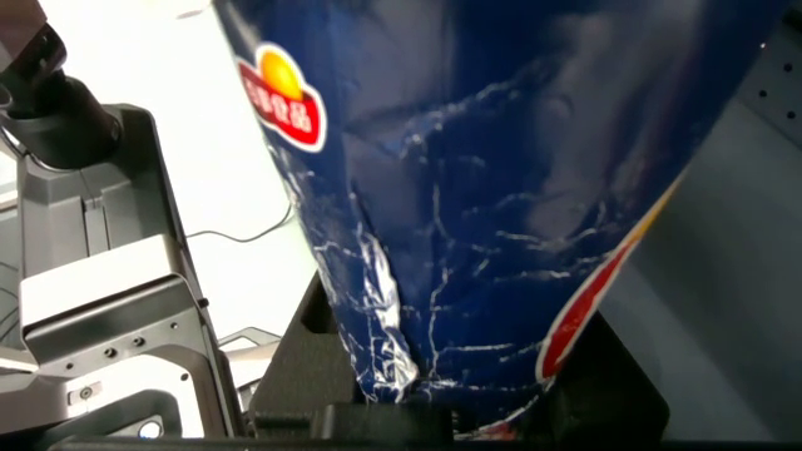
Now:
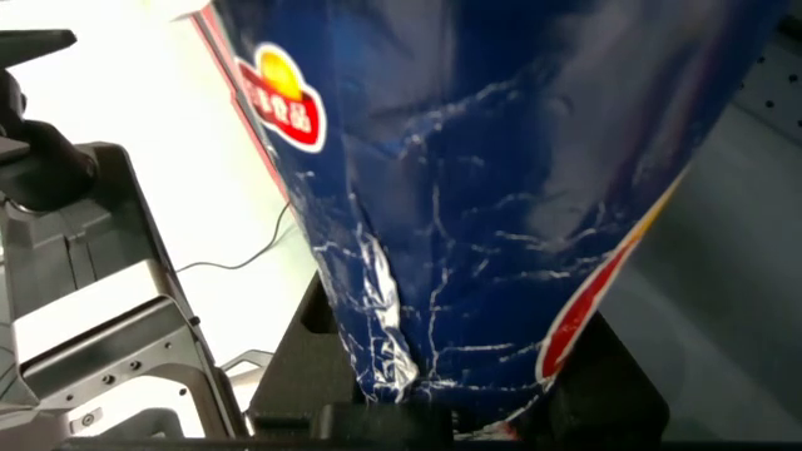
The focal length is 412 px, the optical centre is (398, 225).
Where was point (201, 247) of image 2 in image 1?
[214, 216]
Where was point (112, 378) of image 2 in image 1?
[114, 352]
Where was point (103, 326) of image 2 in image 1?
[111, 297]
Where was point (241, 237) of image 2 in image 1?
[254, 211]
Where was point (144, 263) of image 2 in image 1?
[160, 237]
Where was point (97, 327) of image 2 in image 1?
[105, 298]
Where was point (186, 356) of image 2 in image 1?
[191, 339]
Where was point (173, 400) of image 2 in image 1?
[174, 384]
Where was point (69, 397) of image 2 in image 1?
[69, 366]
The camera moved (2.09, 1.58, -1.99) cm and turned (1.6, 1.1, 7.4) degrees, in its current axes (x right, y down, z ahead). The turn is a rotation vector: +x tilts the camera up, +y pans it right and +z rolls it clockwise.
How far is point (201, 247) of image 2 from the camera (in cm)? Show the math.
In image 1: (214, 216)
Lens distortion: small
With the camera's turn undone = (214, 216) rotated by (-1.6, -1.1, -7.4) degrees = (205, 252)
Disparity in y = 252 − 247 = 5 px, too small to triangulate
Depth by eye ≈ 137.1 cm
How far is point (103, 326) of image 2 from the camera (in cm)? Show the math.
In image 1: (111, 297)
Lens distortion: small
With the camera's turn undone = (111, 297) rotated by (-1.6, -1.1, -7.4) degrees = (110, 348)
Disparity in y = 348 − 326 = 22 px
Pixels from centre = 348 − 225 = 123 px
Depth = (focal length × move down − pixels from centre × move ahead) ÷ disparity = (412 × 1.58 − 123 × (-1.99)) ÷ 22 = (650.96 − (-244.77)) ÷ 22 = 895.73 ÷ 22 = 40.7 cm
